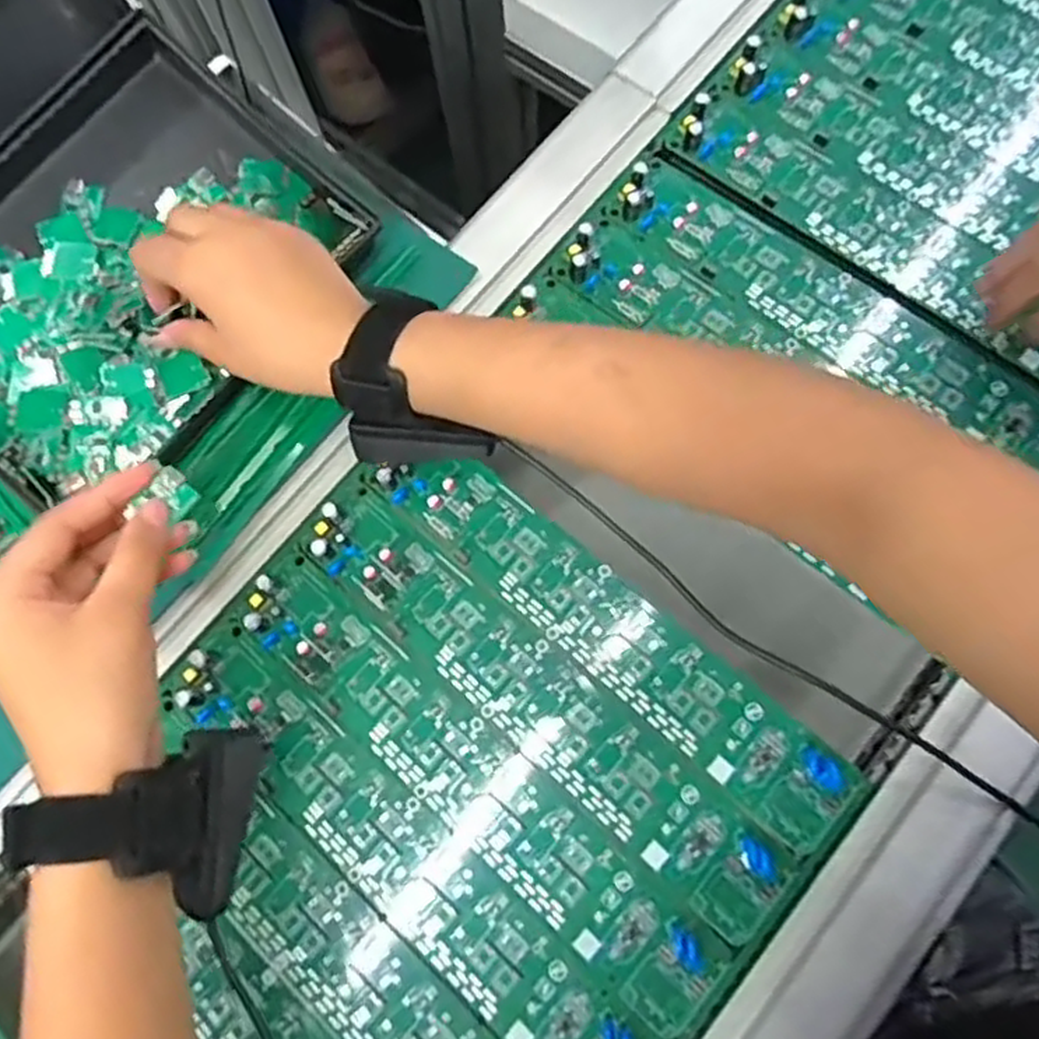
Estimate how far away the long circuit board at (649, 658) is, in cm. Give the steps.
Edge pixels: (417, 467), (844, 827)
Actual size: about 26.9 cm
Size in pixels = sqrt((844 - 417)^2 + (827 - 467)^2) = 559 px
Focal length: about 790 px
Distance = focal length * actual size / size in pixels = 790 * 26.9 / 559 = 38.0 cm
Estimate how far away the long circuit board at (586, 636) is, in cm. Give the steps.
Edge pixels: (343, 486), (804, 861)
Actual size: about 28.3 cm
Size in pixels = sqrt((804 - 343)^2 + (861 - 486)^2) = 594 px
Distance = focal length * actual size / size in pixels = 790 * 28.3 / 594 = 37.6 cm
